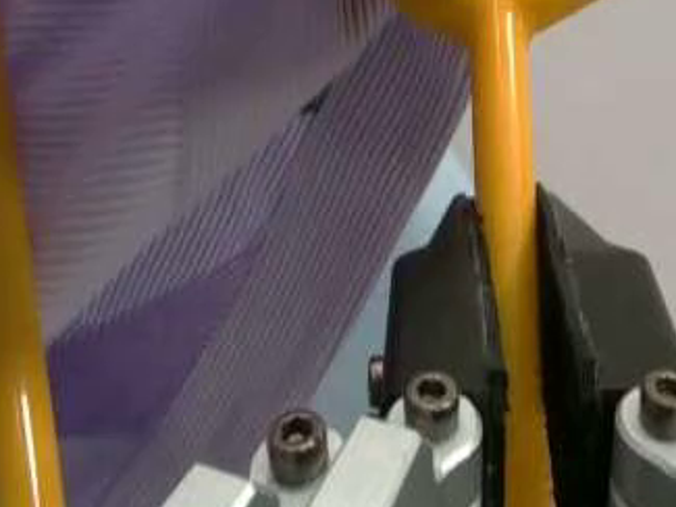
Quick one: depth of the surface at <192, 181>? 157 mm
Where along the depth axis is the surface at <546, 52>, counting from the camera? 577 mm
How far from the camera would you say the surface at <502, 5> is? 120 mm
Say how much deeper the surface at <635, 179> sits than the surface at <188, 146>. 392 mm
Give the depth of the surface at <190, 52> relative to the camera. 158 mm
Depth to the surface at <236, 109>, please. 156 mm
